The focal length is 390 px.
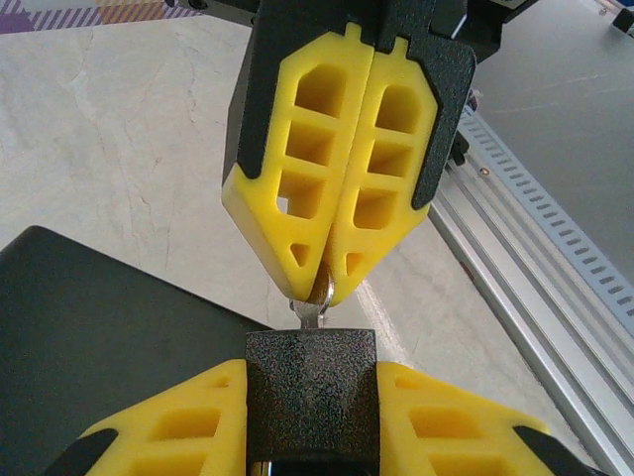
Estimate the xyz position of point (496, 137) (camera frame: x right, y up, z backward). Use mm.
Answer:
(216, 118, -450)

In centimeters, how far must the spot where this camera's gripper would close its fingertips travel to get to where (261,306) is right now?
21.6

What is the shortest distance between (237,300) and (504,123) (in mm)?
381

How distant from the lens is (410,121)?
3.72 inches

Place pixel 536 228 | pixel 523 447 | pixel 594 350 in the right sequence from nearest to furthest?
1. pixel 523 447
2. pixel 594 350
3. pixel 536 228

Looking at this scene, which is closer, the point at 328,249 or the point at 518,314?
the point at 328,249

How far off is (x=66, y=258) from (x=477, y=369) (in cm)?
28.3

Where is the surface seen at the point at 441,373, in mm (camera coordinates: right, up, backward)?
(97, -100, -290)

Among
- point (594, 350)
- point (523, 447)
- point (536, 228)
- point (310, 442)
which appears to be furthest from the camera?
point (536, 228)

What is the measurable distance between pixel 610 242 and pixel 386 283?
0.784 ft

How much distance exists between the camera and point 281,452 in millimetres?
79

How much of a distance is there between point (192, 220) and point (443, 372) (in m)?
0.240

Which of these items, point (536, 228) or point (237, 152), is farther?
point (536, 228)

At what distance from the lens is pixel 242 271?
1.051 ft

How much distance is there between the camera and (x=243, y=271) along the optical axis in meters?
0.320

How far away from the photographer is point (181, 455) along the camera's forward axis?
0.188 feet

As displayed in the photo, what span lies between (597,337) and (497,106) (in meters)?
0.295

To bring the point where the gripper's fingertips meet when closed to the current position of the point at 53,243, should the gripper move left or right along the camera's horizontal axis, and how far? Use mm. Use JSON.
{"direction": "left", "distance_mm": 84}

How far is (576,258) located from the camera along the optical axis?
363 mm

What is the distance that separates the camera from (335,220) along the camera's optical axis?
0.095m

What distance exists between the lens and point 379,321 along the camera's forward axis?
308mm

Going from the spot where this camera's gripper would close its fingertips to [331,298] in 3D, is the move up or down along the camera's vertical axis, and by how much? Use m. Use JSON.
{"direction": "up", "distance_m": 0.020}

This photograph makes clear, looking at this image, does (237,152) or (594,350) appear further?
(594,350)

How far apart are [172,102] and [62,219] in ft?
0.579

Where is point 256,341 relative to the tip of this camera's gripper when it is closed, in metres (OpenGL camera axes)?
(-0.014, 0.012, 0.003)

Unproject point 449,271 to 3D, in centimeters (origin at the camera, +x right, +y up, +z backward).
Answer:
(12.1, -2.8, -34.1)

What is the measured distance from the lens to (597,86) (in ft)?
1.723
